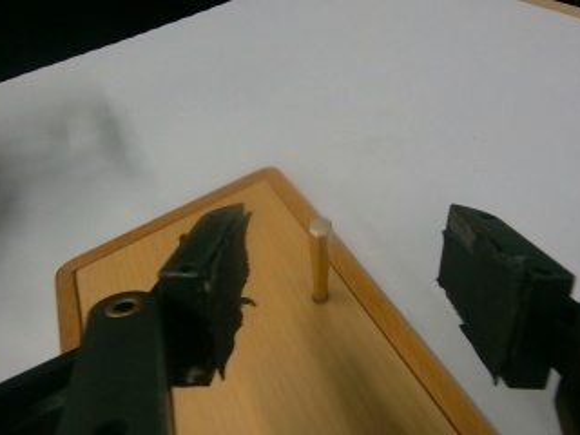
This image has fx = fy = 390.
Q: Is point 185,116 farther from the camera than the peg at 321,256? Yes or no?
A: yes
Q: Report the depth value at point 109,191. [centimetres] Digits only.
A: 25.6
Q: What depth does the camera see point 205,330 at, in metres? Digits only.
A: 0.072
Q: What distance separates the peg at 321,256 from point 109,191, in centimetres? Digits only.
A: 18.0
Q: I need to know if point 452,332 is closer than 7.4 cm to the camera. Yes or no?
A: no
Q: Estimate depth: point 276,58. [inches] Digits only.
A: 13.2
